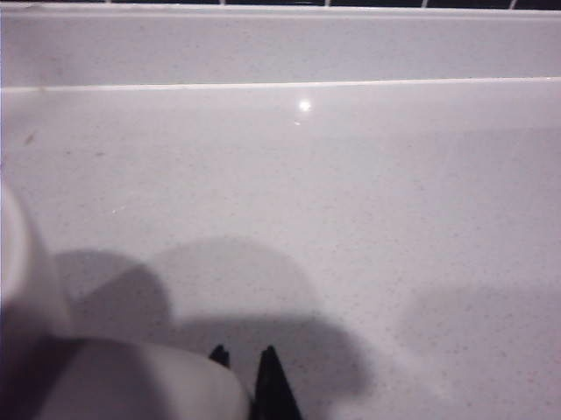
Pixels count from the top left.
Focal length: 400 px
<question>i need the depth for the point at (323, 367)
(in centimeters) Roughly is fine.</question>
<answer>About 15 centimeters.</answer>
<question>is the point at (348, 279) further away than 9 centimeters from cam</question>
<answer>yes</answer>
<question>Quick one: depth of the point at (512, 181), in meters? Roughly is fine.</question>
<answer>It's roughly 0.25 meters from the lens.</answer>
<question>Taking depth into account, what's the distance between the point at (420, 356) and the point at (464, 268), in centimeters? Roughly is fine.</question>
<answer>Looks like 6 centimeters.</answer>
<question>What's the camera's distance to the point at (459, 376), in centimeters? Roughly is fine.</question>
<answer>Estimated at 15 centimeters.</answer>
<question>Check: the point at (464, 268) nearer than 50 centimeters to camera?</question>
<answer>yes</answer>
